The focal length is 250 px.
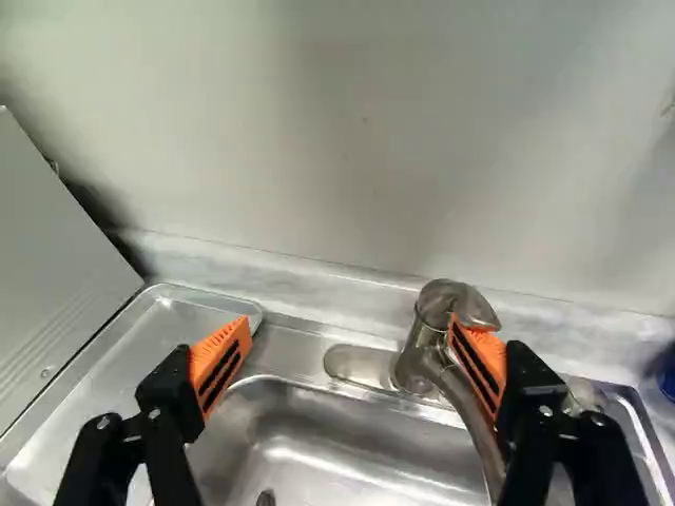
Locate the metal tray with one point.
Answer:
(164, 337)

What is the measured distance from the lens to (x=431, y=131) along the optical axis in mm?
233

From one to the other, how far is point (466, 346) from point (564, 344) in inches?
12.18

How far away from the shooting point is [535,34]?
0.567ft

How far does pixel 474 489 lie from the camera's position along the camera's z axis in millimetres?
398

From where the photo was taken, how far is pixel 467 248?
1.028ft

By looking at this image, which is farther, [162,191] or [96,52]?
[162,191]

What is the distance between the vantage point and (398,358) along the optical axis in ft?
1.20

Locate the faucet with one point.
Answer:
[448,306]

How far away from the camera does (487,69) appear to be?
0.19 metres

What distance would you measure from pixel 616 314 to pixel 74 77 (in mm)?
720

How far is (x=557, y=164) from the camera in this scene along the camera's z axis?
0.23 m

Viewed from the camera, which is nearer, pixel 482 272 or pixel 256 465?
pixel 482 272

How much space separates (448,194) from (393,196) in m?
0.06

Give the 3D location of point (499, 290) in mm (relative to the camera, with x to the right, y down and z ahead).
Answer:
(209, 33, 348)

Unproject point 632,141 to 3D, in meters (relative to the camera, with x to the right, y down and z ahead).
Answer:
(0.237, -0.105, 0.200)

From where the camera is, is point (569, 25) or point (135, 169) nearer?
point (569, 25)

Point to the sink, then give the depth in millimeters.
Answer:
(348,448), 436 millimeters

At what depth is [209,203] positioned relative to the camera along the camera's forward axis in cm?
36.2

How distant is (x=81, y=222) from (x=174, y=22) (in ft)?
0.96
